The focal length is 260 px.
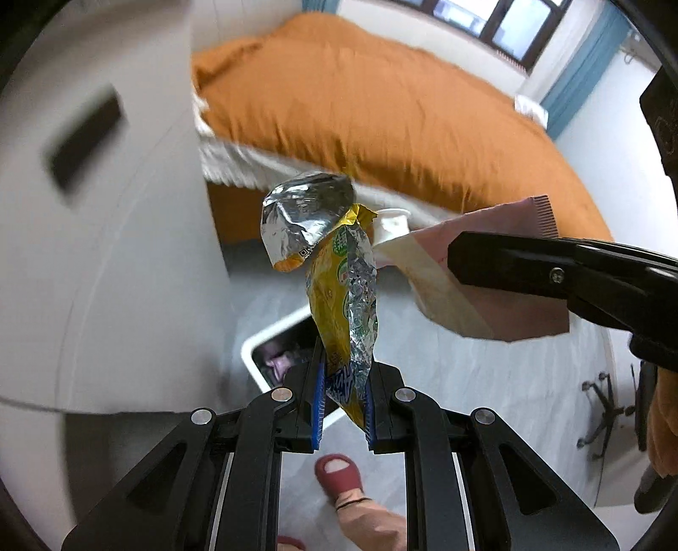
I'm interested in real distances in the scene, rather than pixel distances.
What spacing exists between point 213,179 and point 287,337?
0.356 m

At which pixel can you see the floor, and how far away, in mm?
(487, 373), 832 mm

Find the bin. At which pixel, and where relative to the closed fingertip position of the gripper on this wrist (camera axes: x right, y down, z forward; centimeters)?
(254, 343), offset (-14.9, 7.3, 30.6)

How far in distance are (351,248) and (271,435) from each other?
0.228ft

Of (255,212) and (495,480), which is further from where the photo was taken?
(255,212)

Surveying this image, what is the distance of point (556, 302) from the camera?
57 millimetres

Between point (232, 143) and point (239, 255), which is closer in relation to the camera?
point (232, 143)

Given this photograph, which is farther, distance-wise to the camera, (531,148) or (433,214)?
(531,148)

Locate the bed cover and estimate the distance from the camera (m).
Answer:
[382,115], 0.487 m

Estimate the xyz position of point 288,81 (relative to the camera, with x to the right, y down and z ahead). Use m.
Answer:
(-0.114, -0.462, 0.460)

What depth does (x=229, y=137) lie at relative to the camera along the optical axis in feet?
1.262

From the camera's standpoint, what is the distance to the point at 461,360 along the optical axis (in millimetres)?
832

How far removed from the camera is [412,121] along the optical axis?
1.692ft

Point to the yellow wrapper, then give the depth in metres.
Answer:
[343,305], 0.096 metres

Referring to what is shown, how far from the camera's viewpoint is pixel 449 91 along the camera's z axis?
755 millimetres

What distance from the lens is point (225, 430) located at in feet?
0.217

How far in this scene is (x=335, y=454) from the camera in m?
0.613

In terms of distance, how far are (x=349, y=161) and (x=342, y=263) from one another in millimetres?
410

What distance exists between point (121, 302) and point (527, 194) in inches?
32.73

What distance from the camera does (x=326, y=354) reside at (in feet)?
0.340

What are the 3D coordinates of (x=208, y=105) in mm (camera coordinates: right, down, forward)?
(-247, -338, 365)
